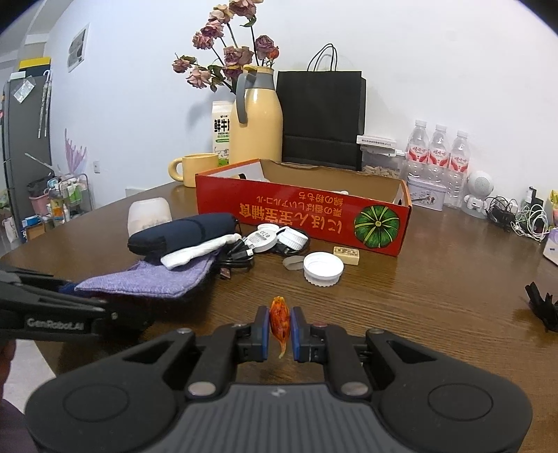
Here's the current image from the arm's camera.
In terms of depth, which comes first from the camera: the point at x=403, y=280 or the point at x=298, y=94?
The point at x=403, y=280
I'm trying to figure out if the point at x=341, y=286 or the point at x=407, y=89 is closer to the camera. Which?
The point at x=341, y=286
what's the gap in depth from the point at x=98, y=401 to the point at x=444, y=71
45.2cm
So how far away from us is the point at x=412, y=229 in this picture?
41.9cm
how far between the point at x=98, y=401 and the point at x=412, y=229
47.6cm
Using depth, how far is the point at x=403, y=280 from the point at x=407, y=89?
62.6cm
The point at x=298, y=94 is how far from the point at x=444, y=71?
44.5cm
